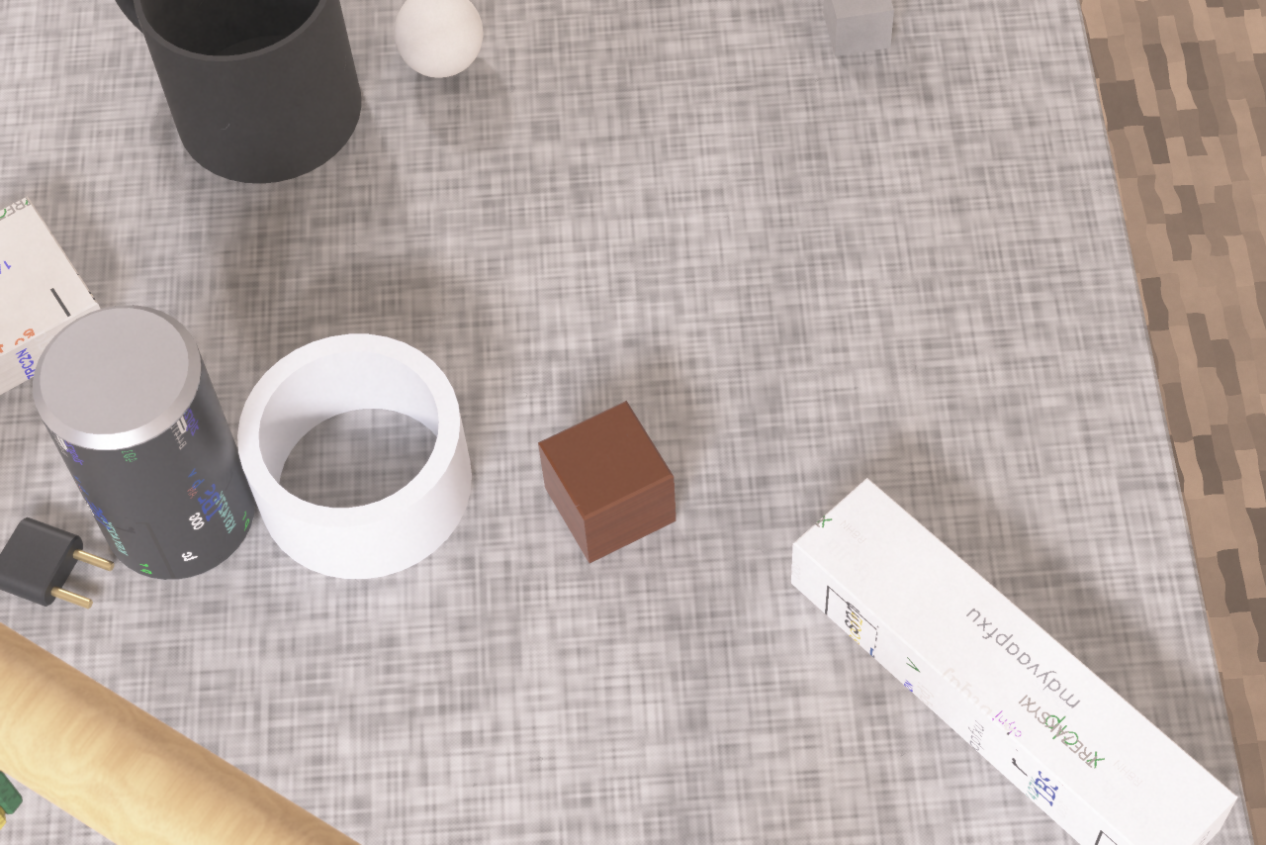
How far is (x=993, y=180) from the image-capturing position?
3.445 ft

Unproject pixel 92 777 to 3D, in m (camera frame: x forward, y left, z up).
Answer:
(0.481, 0.116, -0.076)

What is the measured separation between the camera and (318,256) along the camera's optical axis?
3.424 feet

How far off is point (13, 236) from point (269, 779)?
288 millimetres

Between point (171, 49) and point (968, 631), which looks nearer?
point (968, 631)

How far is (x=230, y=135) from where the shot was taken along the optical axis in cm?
103.5

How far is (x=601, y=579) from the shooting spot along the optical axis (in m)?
0.954

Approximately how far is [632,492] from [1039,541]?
177 millimetres

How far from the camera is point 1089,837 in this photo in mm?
874

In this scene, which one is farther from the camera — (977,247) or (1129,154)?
(1129,154)

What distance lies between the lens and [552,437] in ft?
3.087

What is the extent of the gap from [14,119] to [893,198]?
42.8 centimetres

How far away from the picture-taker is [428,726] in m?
0.923

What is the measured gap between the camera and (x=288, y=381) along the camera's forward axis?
95.7cm

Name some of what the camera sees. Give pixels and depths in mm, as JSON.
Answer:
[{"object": "charger", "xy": [44, 563], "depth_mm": 952}]

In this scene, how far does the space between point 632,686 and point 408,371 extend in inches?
6.49

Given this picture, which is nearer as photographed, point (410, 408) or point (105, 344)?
point (105, 344)

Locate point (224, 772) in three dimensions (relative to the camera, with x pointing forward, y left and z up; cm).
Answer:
(48.2, 8.8, -7.5)
